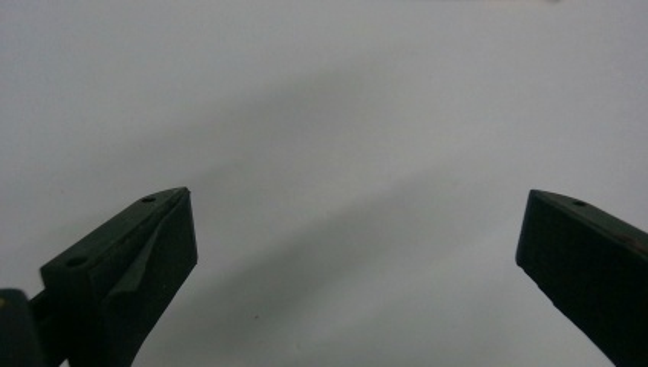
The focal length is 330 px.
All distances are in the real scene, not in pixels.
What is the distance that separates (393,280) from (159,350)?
9.7 cm

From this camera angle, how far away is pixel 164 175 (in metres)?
0.140

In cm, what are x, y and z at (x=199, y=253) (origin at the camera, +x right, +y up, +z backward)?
(-5.1, -2.8, -13.5)

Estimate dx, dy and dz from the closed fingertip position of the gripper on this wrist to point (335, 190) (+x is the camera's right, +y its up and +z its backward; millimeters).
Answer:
(-5, 5, -36)

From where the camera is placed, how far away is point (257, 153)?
0.487 ft

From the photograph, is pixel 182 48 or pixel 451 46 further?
pixel 451 46

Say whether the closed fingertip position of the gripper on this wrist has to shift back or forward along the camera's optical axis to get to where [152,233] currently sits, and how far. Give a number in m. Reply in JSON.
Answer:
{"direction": "back", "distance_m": 0.043}

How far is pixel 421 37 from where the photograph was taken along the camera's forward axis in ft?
0.573

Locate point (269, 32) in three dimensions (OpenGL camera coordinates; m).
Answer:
(-0.027, 0.074, -0.163)

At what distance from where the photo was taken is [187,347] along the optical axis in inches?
4.99

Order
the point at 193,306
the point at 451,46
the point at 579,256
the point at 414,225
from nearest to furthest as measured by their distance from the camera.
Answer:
1. the point at 579,256
2. the point at 193,306
3. the point at 414,225
4. the point at 451,46

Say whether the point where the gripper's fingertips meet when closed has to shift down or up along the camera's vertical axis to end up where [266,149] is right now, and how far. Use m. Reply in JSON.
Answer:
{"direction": "up", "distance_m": 0.023}

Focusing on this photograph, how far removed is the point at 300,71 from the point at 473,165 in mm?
96

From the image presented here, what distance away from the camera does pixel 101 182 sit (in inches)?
5.35

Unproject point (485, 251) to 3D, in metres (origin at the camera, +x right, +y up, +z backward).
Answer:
(0.075, -0.031, -0.153)

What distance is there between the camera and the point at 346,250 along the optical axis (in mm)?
144

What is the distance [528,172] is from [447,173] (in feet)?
0.144

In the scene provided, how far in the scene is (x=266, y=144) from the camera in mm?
150

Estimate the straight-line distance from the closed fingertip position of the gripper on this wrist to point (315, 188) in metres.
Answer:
0.038

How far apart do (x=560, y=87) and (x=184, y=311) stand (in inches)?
8.55

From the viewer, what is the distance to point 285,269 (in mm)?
139

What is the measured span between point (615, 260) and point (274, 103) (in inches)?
5.19

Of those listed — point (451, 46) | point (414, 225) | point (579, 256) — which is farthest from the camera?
point (451, 46)

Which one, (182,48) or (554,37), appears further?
(554,37)

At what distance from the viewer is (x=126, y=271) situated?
0.205 feet

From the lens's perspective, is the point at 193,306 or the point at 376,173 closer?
the point at 193,306

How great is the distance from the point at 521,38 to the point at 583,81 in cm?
4.2
